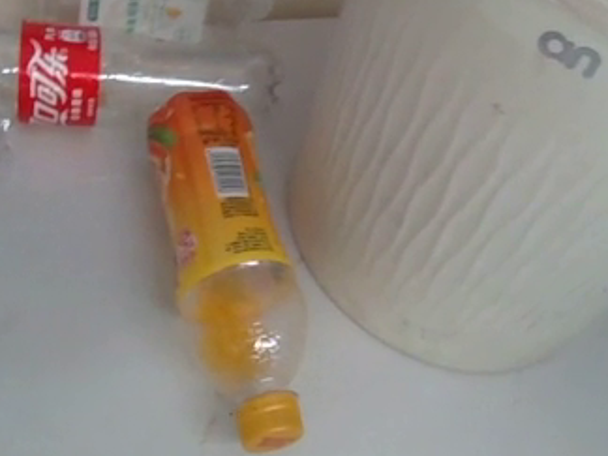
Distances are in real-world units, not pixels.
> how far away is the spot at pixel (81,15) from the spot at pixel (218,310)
My estimate is 22.5 cm.
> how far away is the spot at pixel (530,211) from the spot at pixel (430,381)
My estimate is 15.2 cm.
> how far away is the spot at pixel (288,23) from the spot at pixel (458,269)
My estimate is 31.4 cm.
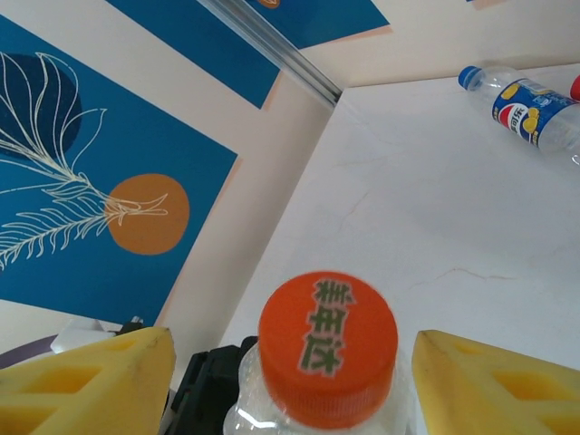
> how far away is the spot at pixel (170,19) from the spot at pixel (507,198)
My estimate is 61.4 cm.
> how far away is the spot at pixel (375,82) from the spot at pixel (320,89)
My estimate is 14.0 cm.
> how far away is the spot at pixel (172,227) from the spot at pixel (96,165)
My estimate is 18.0 cm.
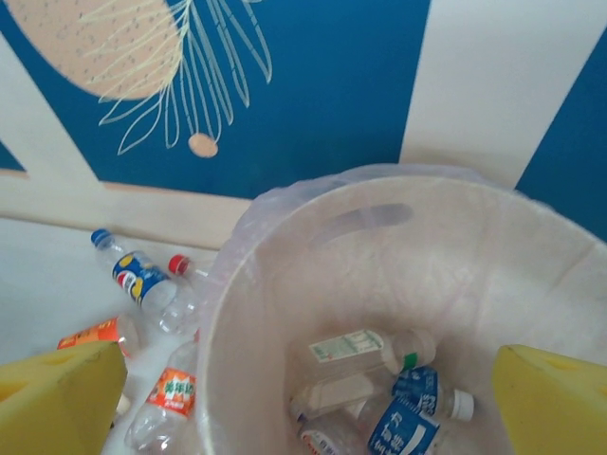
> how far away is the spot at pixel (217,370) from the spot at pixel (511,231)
My estimate is 22.7 cm.
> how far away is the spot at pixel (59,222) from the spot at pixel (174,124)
My estimate is 38.6 cm.
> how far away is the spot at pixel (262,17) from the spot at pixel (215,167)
My estimate is 20.1 cm.
